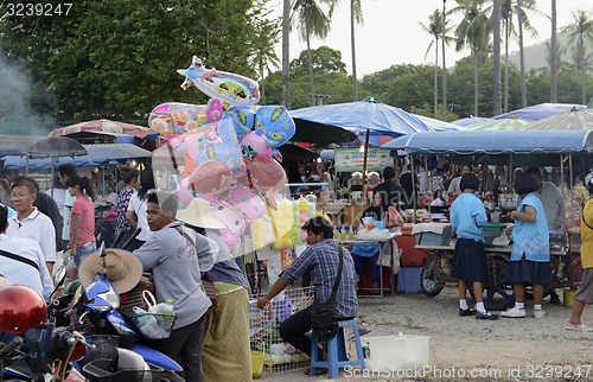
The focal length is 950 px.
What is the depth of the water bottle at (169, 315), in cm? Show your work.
Endpoints: (169, 299), (167, 327)
True size ≈ 19.1 cm
Size in pixels = √((169 − 167)² + (327 − 299)²) = 28 px
Depth = focal length × true size ÷ size in pixels = 950 × 19.1 ÷ 28 = 648.0 cm
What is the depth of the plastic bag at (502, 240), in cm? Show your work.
Endpoints: (492, 241), (510, 241)
True size ≈ 23.9 cm
Size in pixels = 510 − 492 = 18 px
Depth = focal length × true size ÷ size in pixels = 950 × 23.9 ÷ 18 = 1261.4 cm
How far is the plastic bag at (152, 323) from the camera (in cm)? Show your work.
Endpoints: (133, 307), (163, 338)
True size ≈ 28.7 cm
Size in pixels = √((163 − 133)² + (338 − 307)²) = 43 px
Depth = focal length × true size ÷ size in pixels = 950 × 28.7 ÷ 43 = 634.1 cm
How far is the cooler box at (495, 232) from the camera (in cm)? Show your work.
Endpoints: (481, 227), (505, 227)
True size ≈ 30.8 cm
Size in pixels = 505 − 481 = 24 px
Depth = focal length × true size ÷ size in pixels = 950 × 30.8 ÷ 24 = 1219.2 cm
